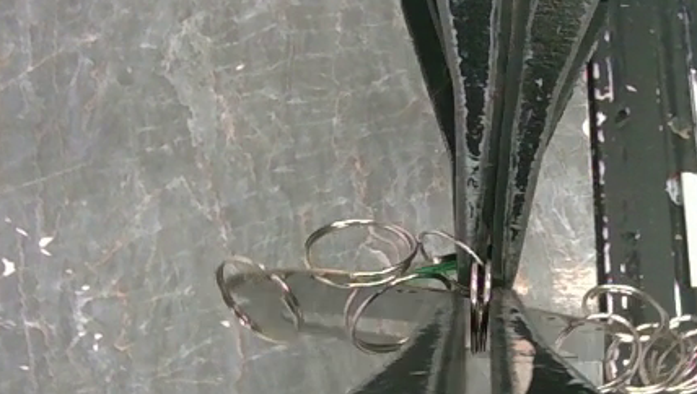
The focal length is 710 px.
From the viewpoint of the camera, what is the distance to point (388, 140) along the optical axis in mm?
439

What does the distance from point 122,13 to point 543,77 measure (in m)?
0.447

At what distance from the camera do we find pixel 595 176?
405 millimetres

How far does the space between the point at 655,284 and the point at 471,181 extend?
0.284 meters

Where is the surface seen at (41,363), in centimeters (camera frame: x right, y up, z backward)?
(-17.0, -9.5, -43.4)

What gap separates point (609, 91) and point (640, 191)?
68mm

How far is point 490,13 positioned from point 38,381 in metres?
0.390

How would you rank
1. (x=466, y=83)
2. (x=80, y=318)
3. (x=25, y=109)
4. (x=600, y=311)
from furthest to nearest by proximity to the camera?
(x=25, y=109) > (x=80, y=318) > (x=600, y=311) > (x=466, y=83)

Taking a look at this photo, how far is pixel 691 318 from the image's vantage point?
35.4cm

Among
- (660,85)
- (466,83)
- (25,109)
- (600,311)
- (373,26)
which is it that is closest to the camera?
(466,83)

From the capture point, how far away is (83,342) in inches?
17.06

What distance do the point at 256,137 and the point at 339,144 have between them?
2.09 inches

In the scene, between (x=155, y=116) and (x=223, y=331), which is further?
(x=155, y=116)

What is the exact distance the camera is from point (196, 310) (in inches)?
16.76

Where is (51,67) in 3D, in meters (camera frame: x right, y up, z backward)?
(-0.192, 0.085, -0.512)

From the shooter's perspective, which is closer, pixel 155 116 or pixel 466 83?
pixel 466 83

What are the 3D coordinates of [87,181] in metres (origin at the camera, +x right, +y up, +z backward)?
(-0.158, 0.009, -0.474)

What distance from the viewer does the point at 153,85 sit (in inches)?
19.30

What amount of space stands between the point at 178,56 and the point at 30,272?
0.531ft

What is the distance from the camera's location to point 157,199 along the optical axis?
1.504 feet

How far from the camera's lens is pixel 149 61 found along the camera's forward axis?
1.636ft

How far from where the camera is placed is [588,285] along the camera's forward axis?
1.241ft
